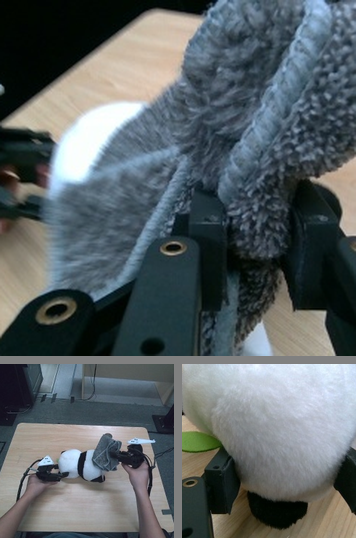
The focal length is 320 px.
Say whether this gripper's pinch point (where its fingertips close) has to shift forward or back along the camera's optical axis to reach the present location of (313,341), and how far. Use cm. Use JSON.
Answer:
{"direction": "forward", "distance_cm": 9.7}

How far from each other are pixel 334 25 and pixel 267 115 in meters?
0.024

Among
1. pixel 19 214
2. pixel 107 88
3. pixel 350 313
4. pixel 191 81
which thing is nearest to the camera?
pixel 350 313

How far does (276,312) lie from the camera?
228 mm

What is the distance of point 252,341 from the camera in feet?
0.714

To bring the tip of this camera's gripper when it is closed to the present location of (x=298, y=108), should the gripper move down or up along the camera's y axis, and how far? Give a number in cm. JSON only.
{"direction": "up", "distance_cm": 2.2}

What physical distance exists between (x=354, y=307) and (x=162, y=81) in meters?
0.447

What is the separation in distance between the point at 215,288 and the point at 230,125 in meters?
0.040

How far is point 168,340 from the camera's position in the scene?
48mm

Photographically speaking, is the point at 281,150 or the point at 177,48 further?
the point at 177,48

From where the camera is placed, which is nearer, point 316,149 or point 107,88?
point 316,149

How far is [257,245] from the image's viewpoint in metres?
0.079

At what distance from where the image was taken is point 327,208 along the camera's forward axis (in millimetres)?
76

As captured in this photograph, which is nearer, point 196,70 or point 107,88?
point 196,70

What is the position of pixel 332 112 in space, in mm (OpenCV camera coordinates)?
(34, -15, 68)

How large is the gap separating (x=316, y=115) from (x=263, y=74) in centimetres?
1.6

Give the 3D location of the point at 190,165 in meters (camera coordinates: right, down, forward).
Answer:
(0.004, -0.004, 0.092)

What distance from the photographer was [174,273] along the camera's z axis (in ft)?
0.206

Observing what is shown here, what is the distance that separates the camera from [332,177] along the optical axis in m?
0.275

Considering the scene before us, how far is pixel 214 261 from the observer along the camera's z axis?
7.5 cm

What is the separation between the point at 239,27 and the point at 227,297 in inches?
2.60

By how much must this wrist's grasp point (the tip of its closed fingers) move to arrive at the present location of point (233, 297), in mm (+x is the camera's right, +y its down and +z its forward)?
(-10, 25, -26)

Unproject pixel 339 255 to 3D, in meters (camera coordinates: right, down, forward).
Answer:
(0.034, 0.017, 0.065)

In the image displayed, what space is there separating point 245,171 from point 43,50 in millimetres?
760

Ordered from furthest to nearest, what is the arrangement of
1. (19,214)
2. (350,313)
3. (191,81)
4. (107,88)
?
(107,88) > (19,214) > (191,81) > (350,313)

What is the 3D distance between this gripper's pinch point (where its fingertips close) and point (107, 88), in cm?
44.3

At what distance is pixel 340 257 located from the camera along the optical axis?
6.4cm
